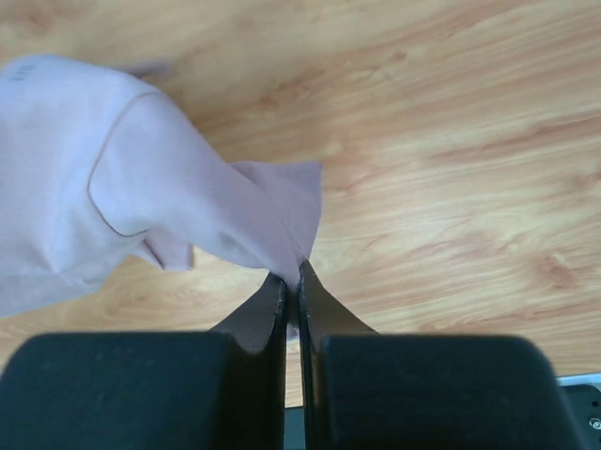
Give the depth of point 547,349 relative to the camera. about 15.0 inches
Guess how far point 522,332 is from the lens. about 15.1 inches
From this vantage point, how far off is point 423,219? about 15.4 inches
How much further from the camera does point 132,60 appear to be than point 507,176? about 2.6 inches
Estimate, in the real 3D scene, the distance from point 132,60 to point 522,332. about 21.4 inches
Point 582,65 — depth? about 13.6 inches
